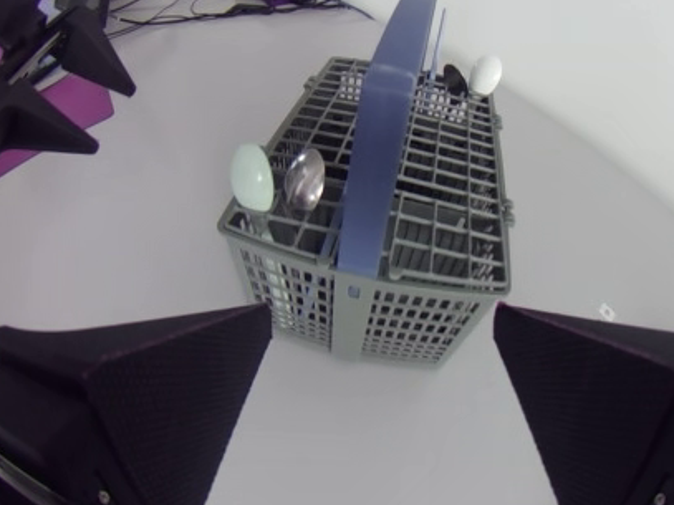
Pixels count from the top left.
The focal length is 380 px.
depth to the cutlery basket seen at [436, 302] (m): 0.183
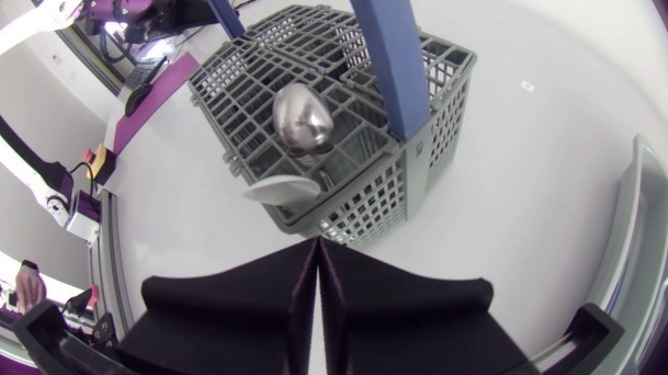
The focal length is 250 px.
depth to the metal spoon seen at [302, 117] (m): 0.100
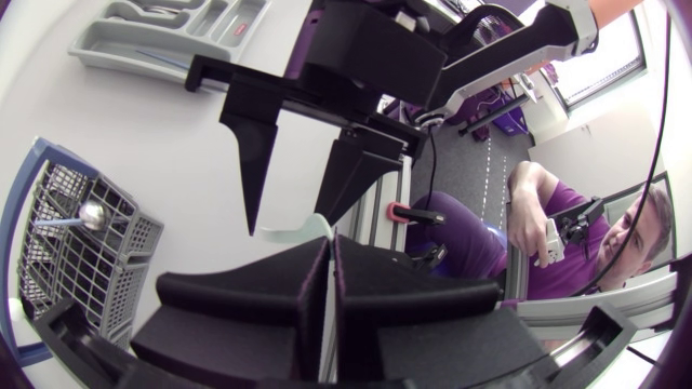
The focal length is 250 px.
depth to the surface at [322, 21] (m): 0.096
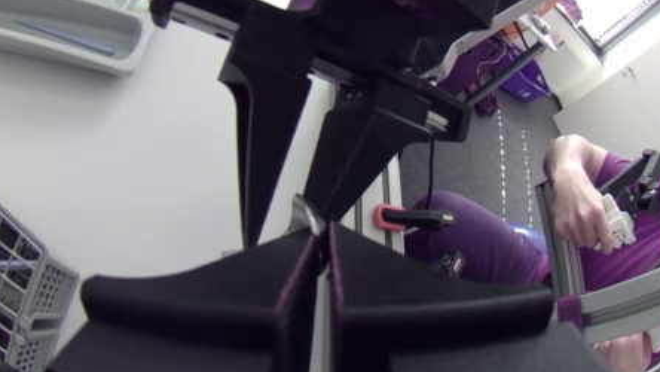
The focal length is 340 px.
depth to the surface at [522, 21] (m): 1.282
